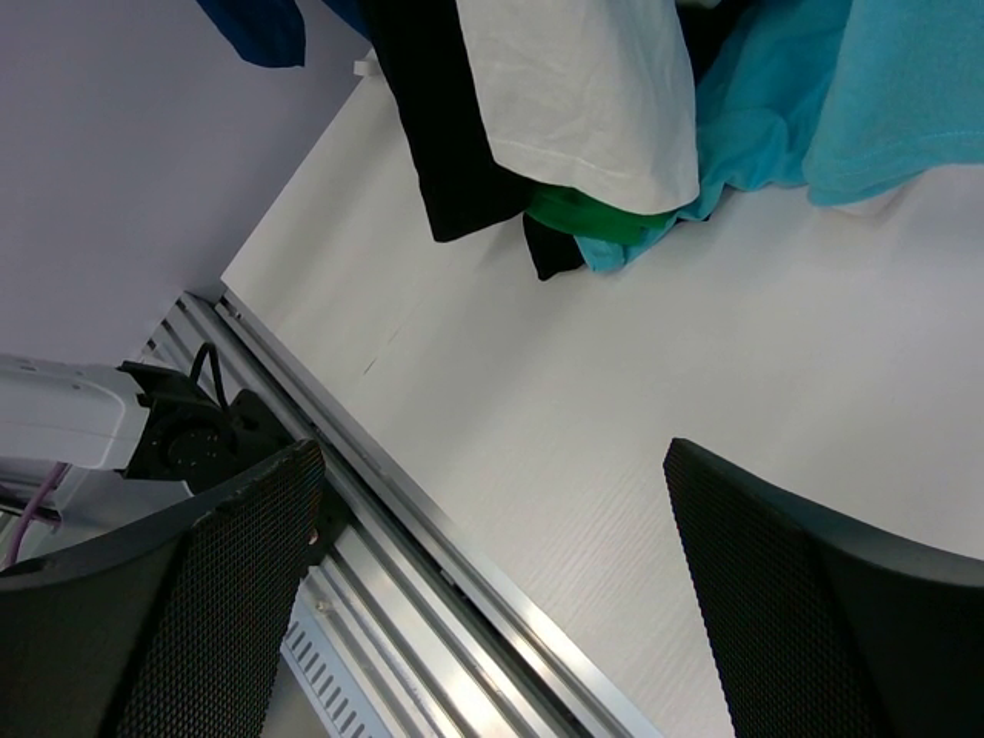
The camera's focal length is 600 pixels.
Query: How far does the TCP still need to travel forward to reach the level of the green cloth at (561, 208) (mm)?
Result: 293 millimetres
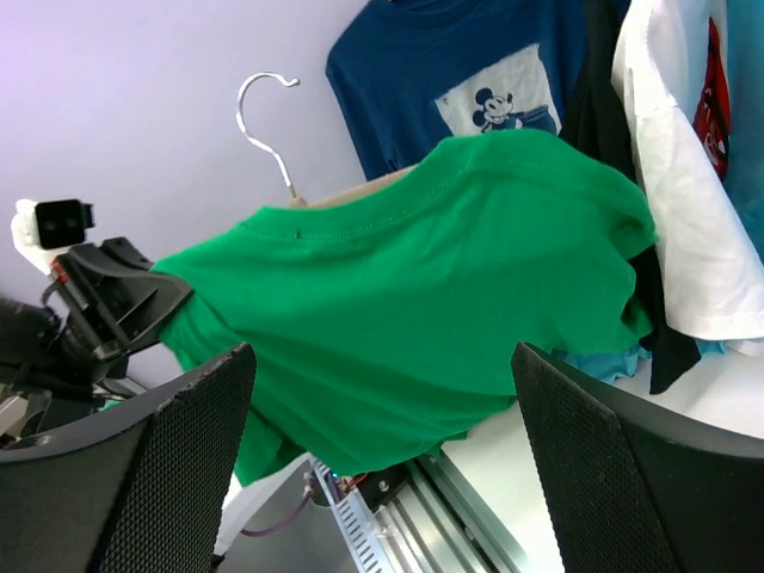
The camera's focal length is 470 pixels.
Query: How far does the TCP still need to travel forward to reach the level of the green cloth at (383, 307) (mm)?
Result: 115 millimetres
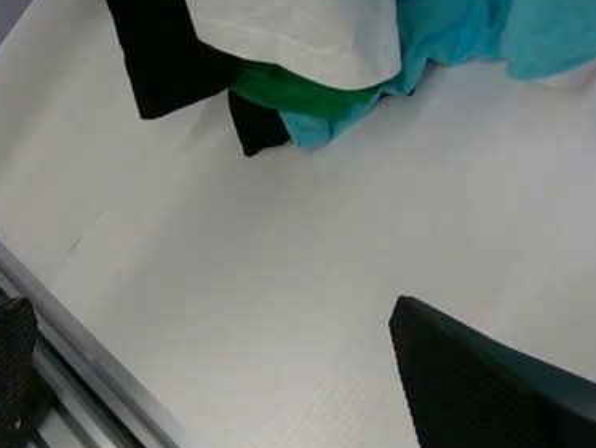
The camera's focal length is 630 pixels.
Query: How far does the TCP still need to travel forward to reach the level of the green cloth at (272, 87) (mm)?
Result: 286 millimetres
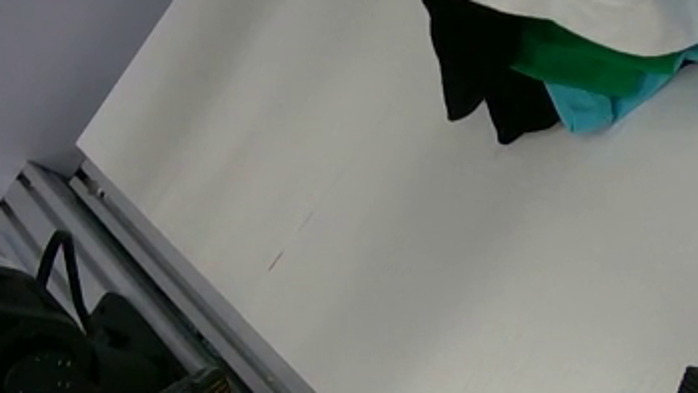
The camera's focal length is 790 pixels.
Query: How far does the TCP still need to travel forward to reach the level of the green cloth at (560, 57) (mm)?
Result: 274 millimetres
